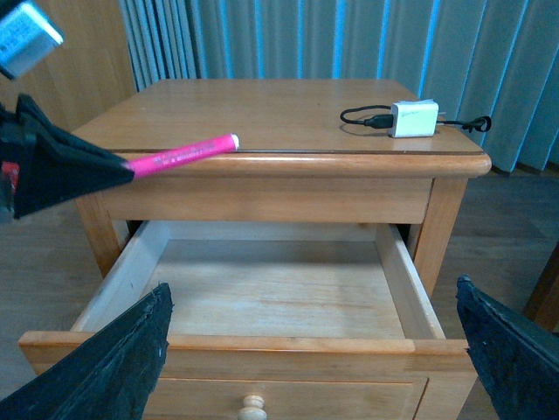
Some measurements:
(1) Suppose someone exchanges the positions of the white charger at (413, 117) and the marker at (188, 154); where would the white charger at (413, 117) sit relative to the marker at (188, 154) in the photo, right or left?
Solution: Left
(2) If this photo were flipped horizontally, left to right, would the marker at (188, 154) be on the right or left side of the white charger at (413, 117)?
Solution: Right
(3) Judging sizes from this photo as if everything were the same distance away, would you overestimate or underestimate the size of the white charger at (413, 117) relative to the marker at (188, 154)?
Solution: Underestimate
